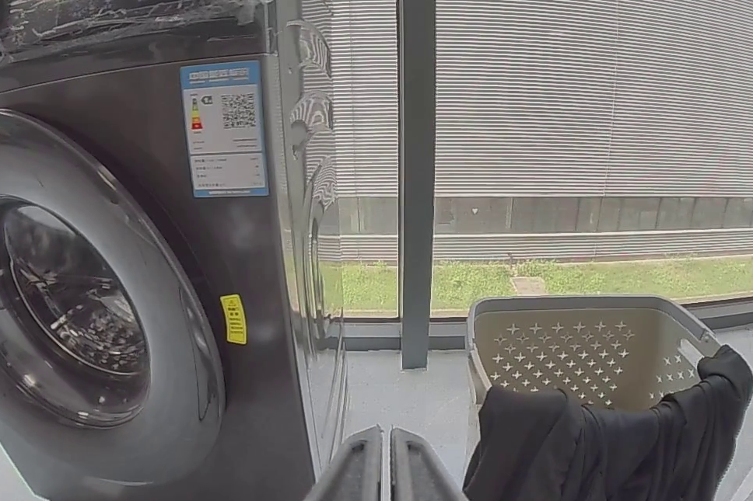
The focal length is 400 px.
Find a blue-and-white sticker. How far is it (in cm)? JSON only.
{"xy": [221, 95], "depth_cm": 29.5}
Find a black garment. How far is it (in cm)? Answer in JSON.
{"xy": [594, 477], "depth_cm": 37.9}
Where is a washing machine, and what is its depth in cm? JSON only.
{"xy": [106, 125], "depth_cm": 30.3}
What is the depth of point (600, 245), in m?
1.040
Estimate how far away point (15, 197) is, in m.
0.312
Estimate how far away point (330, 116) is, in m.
0.621
